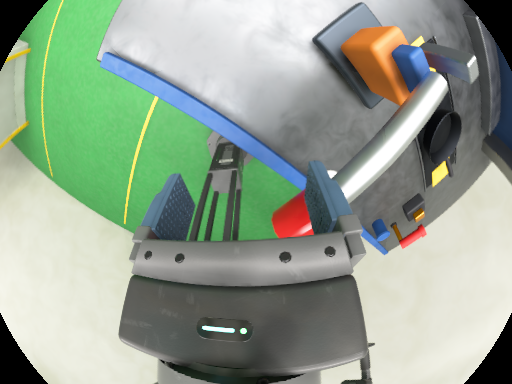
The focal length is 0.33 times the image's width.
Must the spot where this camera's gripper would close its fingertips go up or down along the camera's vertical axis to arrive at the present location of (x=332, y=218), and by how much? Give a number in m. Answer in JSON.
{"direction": "down", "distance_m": 0.018}

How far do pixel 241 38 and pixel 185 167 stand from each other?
4.441 ft

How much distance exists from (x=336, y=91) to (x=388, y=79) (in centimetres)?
13.6

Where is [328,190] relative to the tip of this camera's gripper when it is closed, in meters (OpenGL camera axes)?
(0.050, -0.004, 0.040)

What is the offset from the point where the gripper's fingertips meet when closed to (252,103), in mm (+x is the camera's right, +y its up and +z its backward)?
(2, 162, -161)

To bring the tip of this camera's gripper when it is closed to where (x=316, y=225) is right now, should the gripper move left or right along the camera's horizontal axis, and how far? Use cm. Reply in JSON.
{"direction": "right", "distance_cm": 4.8}

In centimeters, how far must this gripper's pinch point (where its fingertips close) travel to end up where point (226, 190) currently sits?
86.9

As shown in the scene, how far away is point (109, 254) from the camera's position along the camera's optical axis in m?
1.782

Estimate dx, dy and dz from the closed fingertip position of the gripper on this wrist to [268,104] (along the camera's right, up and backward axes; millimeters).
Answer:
(32, 161, -163)

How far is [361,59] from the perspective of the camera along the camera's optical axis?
0.158 m

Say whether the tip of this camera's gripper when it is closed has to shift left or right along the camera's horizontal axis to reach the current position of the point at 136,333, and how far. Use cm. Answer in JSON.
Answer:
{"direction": "left", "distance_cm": 3.7}

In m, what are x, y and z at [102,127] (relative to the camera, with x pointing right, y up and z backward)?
(-1.416, 0.595, -1.039)

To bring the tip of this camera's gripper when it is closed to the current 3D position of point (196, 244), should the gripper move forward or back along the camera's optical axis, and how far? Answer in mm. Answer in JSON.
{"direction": "back", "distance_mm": 64}

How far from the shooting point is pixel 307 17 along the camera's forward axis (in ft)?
0.557

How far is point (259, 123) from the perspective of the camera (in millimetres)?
322

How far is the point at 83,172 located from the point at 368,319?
3.496 meters

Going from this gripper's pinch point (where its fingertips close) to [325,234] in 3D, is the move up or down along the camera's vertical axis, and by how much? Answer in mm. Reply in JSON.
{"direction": "down", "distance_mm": 23}

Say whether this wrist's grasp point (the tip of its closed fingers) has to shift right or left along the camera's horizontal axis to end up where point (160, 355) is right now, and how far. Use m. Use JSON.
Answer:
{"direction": "left", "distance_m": 0.025}

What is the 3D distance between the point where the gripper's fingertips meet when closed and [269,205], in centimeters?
165.7

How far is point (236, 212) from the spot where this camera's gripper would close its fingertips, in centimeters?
73.3
